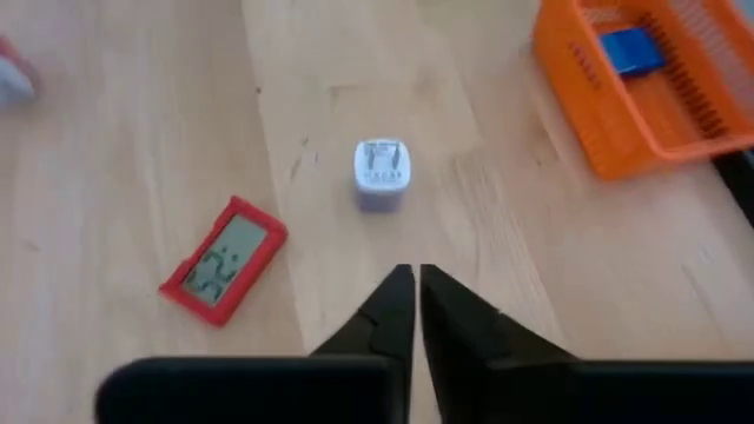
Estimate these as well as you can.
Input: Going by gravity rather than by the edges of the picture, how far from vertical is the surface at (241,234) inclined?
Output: 88°
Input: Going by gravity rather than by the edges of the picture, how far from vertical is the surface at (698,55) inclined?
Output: 9°
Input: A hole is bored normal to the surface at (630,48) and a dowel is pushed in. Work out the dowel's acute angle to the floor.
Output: 87°
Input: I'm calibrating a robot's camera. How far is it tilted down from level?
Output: 68°
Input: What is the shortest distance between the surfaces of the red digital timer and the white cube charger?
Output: 4.1 cm
